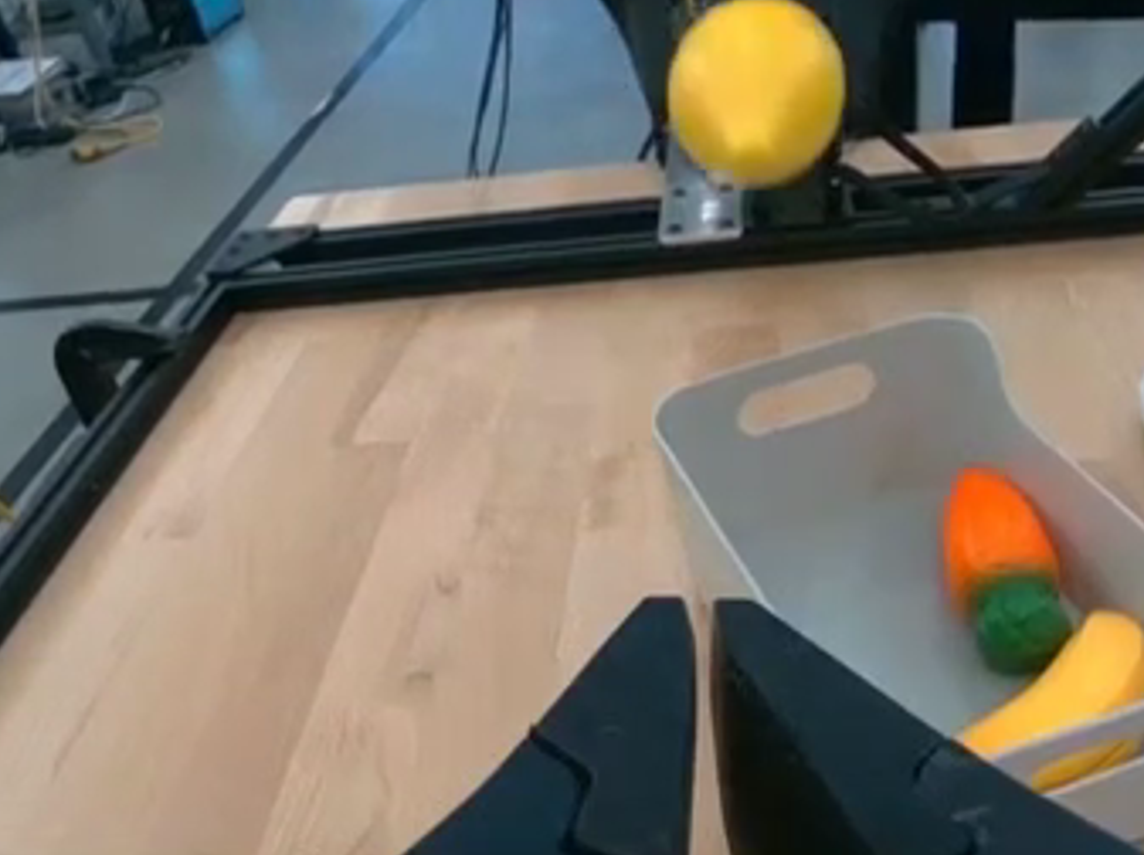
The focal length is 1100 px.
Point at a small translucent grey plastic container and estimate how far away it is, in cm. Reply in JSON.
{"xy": [813, 500], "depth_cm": 44.5}
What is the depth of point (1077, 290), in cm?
58.5
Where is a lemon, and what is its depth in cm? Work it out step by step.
Pixel: (758, 76)
Opposite edges: (670, 89), (843, 89)
Span in the image = 843 - 670 = 173 px
Physical span ≈ 4.1 cm
Distance from the camera = focal length · physical span / span in the image = 1100 · 4.1 / 173 = 26.1 cm
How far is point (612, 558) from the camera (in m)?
0.47
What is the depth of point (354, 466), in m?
0.55
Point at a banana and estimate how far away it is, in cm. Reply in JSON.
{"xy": [1108, 670], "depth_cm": 34.1}
